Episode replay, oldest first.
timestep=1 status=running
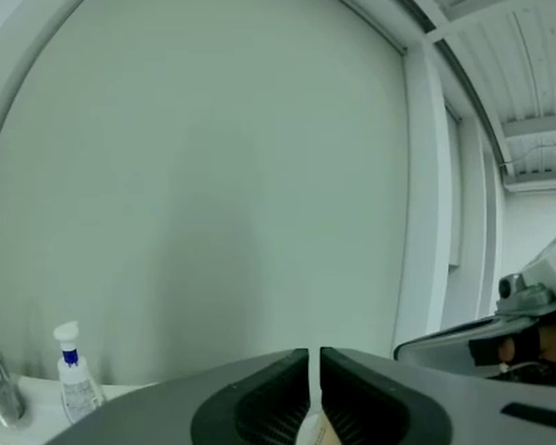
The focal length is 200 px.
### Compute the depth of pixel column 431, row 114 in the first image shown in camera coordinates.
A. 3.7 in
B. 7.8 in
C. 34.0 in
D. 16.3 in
C.

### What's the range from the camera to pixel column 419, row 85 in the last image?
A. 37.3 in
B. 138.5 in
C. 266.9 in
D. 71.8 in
A.

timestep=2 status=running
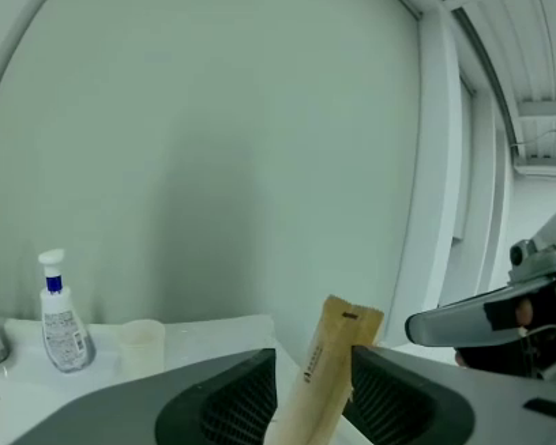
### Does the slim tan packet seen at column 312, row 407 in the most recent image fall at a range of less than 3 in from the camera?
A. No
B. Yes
A.

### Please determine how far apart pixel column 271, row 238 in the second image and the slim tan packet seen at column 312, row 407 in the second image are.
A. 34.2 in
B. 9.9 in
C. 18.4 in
C.

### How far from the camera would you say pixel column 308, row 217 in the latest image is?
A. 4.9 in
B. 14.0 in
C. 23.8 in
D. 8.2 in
C.

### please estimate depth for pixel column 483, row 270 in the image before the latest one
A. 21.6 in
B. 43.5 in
B.

